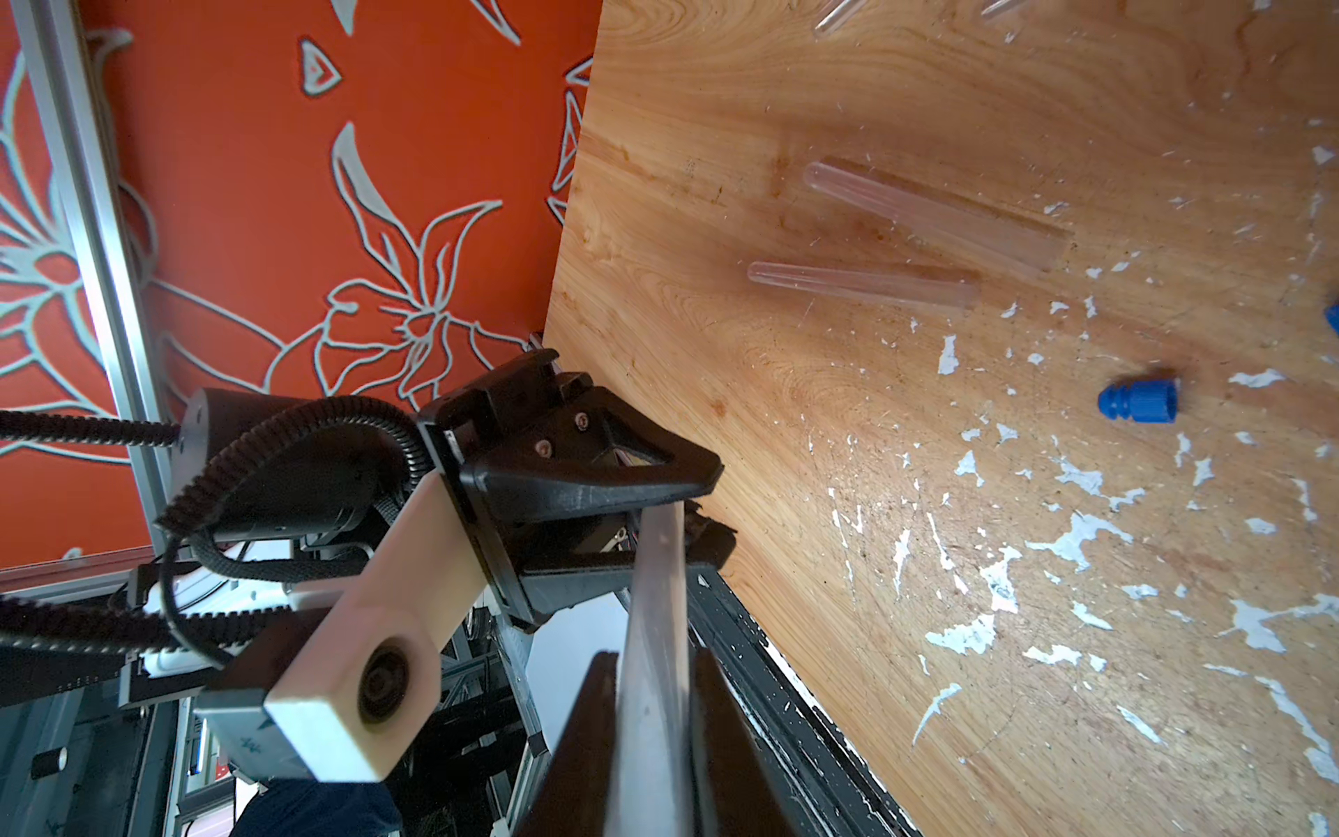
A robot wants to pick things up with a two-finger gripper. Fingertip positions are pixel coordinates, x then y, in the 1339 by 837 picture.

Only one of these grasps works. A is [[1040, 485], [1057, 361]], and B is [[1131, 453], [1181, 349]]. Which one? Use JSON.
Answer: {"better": "B", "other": "misses"}

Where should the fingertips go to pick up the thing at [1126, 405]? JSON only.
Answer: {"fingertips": [[1135, 354], [1137, 447]]}

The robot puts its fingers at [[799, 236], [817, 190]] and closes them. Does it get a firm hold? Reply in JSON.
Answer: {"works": false, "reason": "finger_hits_object"}

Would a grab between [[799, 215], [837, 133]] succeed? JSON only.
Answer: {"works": true}

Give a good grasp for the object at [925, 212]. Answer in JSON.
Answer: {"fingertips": [[857, 219], [881, 167]]}

